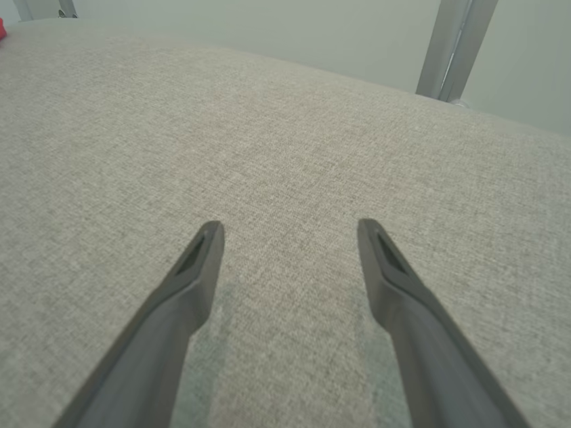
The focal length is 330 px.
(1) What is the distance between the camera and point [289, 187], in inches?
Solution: Depth: 6.4 inches.
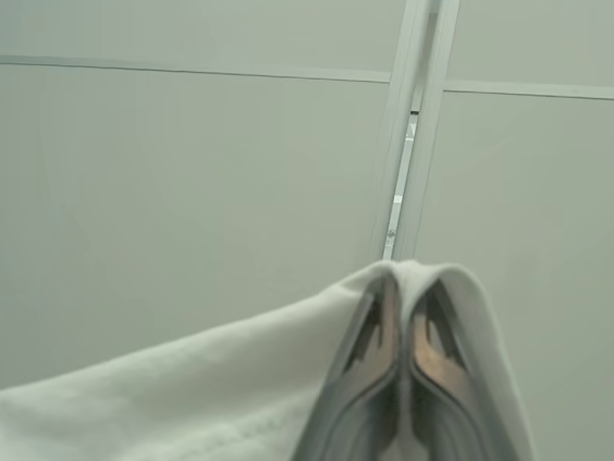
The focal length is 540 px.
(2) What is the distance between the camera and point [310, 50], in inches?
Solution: Depth: 32.8 inches.
